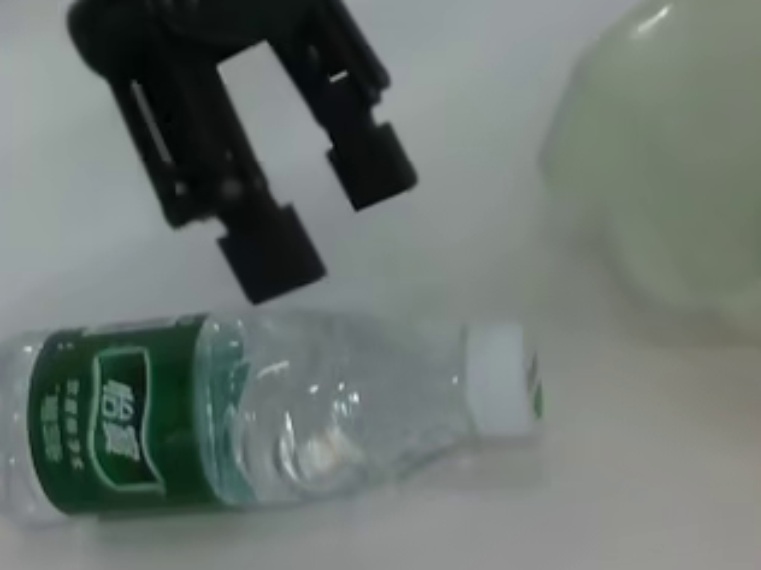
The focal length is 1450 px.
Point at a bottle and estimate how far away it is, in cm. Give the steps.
Pixel: (239, 412)
Endpoints: (240, 315), (255, 507)
Size in pixels = sqrt((255 - 240)^2 + (507 - 315)^2) = 193 px
Physical size: about 5.8 cm
Depth = focal length * physical size / size in pixels = 1450 * 5.8 / 193 = 43.6 cm
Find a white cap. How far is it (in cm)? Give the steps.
Pixel: (502, 383)
Endpoints: (503, 323), (503, 436)
Size in pixels = 436 - 323 = 113 px
Physical size: about 3.3 cm
Depth = focal length * physical size / size in pixels = 1450 * 3.3 / 113 = 42.3 cm
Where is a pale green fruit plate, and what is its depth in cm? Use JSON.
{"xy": [694, 114], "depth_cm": 52.0}
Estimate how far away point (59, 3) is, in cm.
83.4
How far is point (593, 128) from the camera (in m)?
0.486
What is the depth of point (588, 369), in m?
0.463
